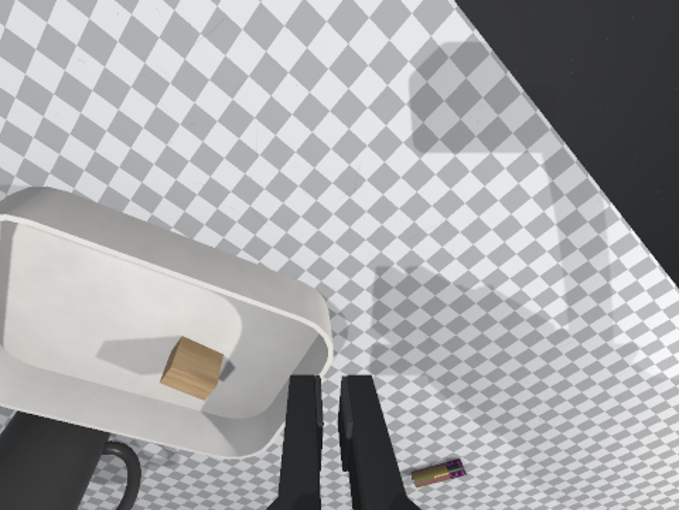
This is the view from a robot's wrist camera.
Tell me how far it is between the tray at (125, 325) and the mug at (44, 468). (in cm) Best guess: 10.4 centimeters.
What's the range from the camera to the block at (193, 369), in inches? I'd estimate 9.4 inches.
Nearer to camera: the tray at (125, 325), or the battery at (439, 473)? The tray, I think.
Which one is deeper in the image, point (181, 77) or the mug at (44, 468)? the mug at (44, 468)
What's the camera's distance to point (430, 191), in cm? Depth: 22.1 centimeters.
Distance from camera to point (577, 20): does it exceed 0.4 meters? Yes.
